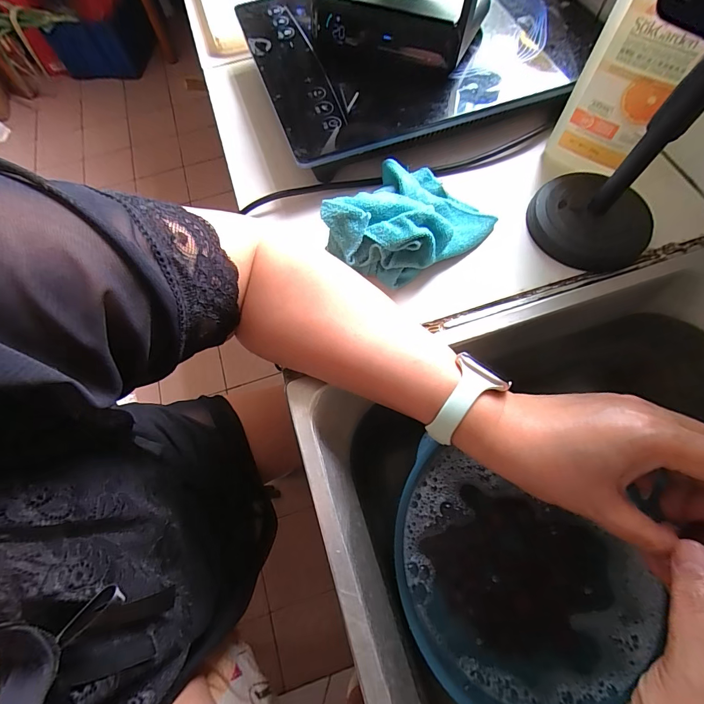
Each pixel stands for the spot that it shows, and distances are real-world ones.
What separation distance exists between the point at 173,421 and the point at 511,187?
517mm

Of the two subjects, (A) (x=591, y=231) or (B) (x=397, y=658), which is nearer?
(B) (x=397, y=658)

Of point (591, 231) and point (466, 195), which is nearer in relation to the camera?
point (591, 231)

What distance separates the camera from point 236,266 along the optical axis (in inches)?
10.15

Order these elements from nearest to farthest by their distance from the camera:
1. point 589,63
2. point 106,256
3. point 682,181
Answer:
1. point 106,256
2. point 589,63
3. point 682,181

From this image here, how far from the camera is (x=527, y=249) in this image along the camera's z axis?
1.176ft

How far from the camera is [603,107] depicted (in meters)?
0.321

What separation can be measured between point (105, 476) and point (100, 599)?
0.247 feet

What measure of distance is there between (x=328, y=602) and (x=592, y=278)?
0.913 m

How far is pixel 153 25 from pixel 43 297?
8.663 ft

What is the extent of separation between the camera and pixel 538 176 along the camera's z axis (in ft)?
1.337

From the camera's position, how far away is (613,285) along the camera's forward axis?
1.055ft

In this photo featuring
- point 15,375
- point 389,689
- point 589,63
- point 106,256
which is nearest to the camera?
point 15,375

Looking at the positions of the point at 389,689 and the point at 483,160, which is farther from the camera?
the point at 483,160

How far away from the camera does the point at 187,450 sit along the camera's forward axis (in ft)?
1.566

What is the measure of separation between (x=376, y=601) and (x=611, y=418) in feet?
0.629

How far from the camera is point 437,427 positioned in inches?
9.72

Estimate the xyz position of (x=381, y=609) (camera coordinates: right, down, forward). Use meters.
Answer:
(0.021, 0.177, 0.252)

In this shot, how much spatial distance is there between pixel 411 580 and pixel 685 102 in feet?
1.394

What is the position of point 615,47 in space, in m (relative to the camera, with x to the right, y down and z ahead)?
(0.207, -0.240, 0.287)

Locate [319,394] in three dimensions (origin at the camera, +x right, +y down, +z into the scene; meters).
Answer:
(-0.027, 0.035, 0.301)

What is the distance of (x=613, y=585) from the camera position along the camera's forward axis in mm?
341

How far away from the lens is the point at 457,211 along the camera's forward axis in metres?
0.363
